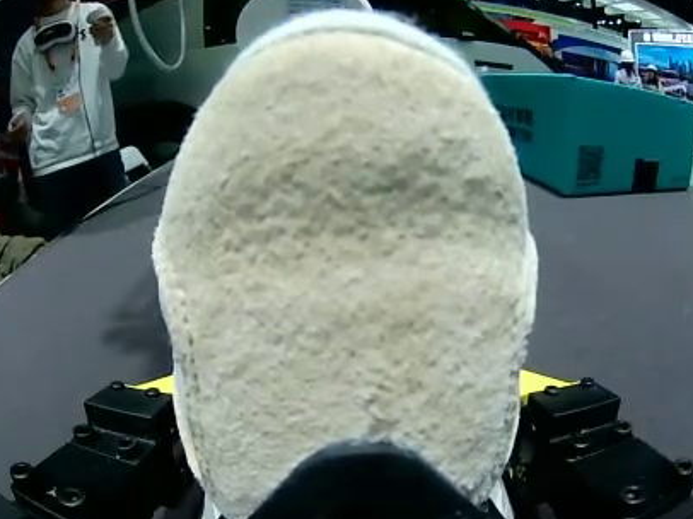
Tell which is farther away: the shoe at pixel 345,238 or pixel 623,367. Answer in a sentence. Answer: Between the shoe at pixel 345,238 and pixel 623,367, the object deeper in the scene is pixel 623,367.
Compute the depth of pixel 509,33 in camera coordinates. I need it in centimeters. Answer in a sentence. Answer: Measured from the camera, pixel 509,33 is 220.9 cm away.
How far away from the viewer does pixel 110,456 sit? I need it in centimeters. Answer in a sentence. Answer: The camera sees pixel 110,456 at a depth of 5.6 cm.
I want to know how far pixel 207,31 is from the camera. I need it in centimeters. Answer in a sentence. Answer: From the viewpoint of this photo, pixel 207,31 is 203.4 cm away.
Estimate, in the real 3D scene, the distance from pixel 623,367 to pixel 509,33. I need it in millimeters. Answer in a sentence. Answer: Measured in 3D, the distance from pixel 623,367 to pixel 509,33 is 2974 mm.
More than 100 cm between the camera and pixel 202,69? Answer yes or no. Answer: yes
